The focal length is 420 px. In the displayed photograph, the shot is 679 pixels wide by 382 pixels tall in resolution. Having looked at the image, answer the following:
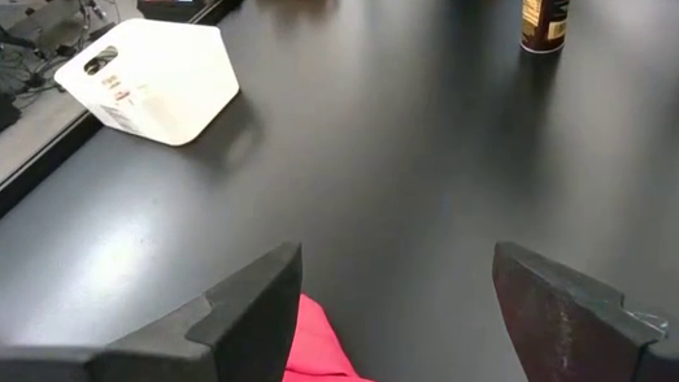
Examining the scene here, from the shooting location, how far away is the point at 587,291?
2.89 inches

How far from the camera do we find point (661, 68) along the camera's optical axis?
1.346ft

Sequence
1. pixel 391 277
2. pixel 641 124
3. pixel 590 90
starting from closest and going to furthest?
pixel 391 277 → pixel 641 124 → pixel 590 90

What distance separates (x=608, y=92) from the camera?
1.337 ft

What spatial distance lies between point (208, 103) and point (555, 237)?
0.415 meters

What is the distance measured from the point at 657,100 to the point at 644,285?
0.669 ft

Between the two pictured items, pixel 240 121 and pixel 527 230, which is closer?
pixel 527 230

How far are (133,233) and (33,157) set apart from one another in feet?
0.738

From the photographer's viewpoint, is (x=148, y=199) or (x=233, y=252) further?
(x=148, y=199)

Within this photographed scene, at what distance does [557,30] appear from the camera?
1.442ft

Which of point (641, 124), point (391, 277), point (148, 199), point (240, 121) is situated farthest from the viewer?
point (240, 121)

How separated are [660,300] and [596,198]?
0.305 ft

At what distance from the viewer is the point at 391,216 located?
1.250 feet

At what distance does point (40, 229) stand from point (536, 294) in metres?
0.558

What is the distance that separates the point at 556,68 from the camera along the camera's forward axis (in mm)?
447

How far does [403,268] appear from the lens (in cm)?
34.6

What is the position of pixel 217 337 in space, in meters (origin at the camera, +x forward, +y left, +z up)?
(0.061, 0.017, -0.021)

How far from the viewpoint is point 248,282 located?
8.1 cm

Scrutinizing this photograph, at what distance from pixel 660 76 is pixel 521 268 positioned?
447 millimetres

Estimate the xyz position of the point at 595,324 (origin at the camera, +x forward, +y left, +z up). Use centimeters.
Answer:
(6.5, -4.1, -2.1)

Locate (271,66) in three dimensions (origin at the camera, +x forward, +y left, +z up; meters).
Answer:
(0.590, 0.094, 0.173)

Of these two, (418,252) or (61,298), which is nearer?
(418,252)

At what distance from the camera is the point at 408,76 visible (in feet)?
1.642
